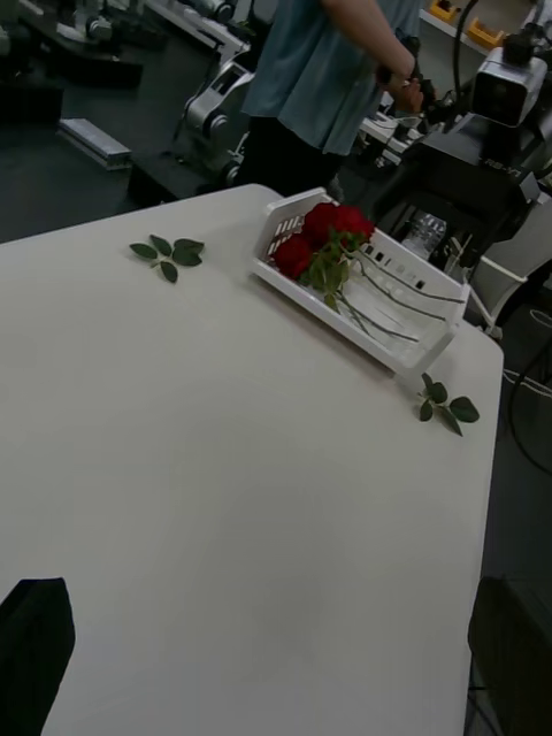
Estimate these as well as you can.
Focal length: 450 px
distance from camera to the surface at [404, 332]? -> 86.1 centimeters
depth from camera for the surface at [113, 44] -> 339.4 centimeters
What's the depth of the red flowers at pixel [323, 239] in this frame? -> 80.8 centimeters
Find the depth of the surface at [381, 466]. -> 58.2 centimeters
Checking: how far is the surface at [334, 92] from my camera right now? -> 119.9 centimeters
